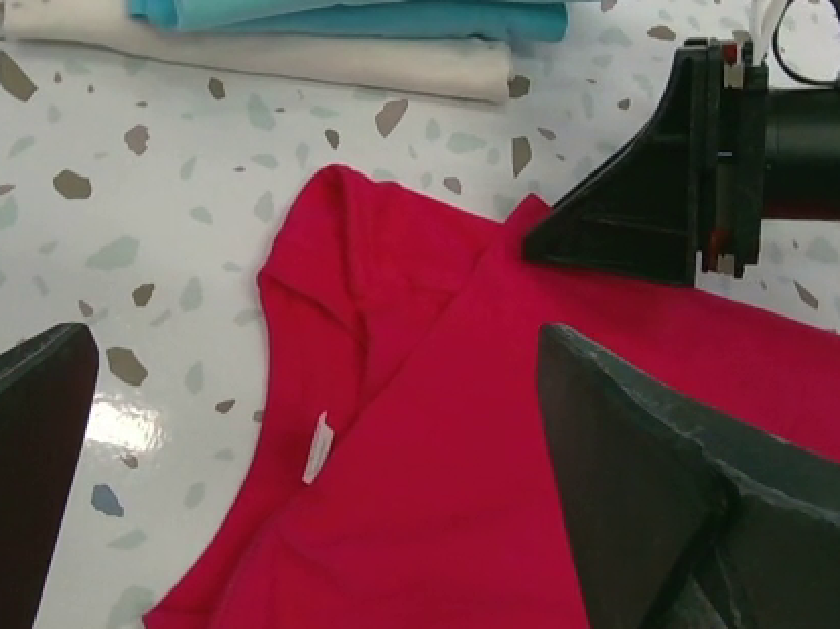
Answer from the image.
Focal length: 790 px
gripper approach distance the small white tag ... 6.8 centimeters
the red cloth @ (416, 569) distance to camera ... 32.1 centimeters
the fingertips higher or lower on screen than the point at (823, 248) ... lower
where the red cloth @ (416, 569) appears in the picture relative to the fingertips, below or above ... below
